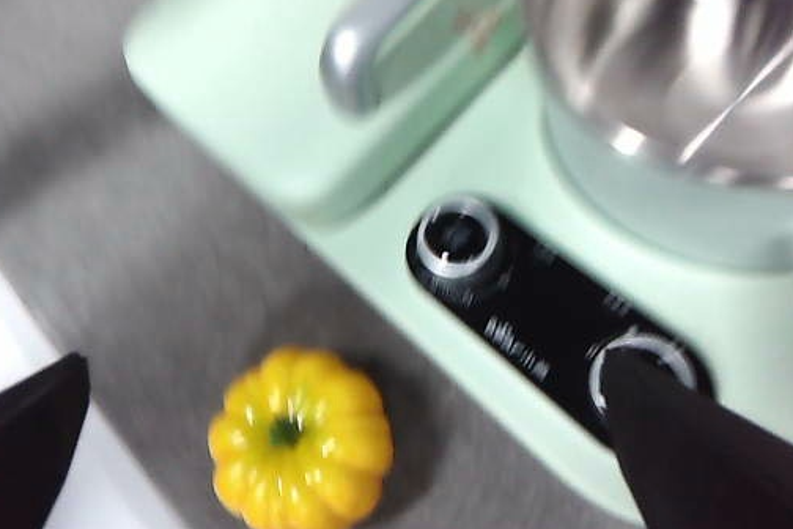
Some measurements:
(1) In the tool frame, where vertically is the yellow pumpkin compared with the gripper's line of pointing? (Unit: cm)
Solution: down by 12.9 centimetres
(2) Along the approach direction, how far is the yellow pumpkin past the fingertips? (Unit: cm)
Solution: approx. 13.3 centimetres
(3) For alignment with the yellow pumpkin, what lateral step should the arm take? (Unit: cm)
Solution: left by 1.8 centimetres
